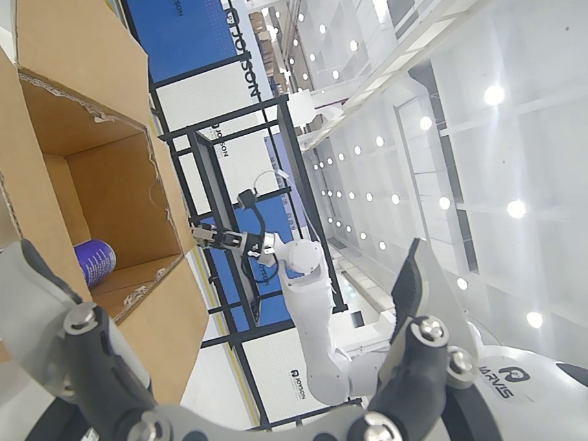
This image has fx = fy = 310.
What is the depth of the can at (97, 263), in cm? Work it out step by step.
Physical size ~ 5.8 cm
Edges: (89, 241), (104, 278)
Apparent size = sqrt((104 - 89)**2 + (278 - 241)**2) = 40 px
Depth = focal length * physical size / apparent size = 310 * 5.8 / 40 = 45.0 cm
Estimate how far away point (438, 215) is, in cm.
466.3
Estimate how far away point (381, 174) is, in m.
5.726
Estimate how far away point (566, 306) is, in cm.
291.7
